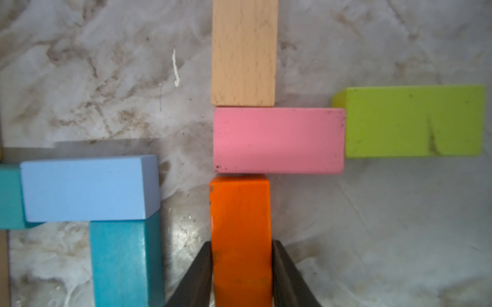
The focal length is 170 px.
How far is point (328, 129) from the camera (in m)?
0.078
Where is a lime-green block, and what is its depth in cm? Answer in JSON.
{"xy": [402, 120], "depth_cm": 7.7}
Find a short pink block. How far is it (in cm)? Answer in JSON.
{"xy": [265, 140], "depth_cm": 7.9}
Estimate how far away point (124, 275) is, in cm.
8.5
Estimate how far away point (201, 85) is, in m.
0.093
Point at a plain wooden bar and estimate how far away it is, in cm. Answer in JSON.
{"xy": [245, 20], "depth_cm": 7.7}
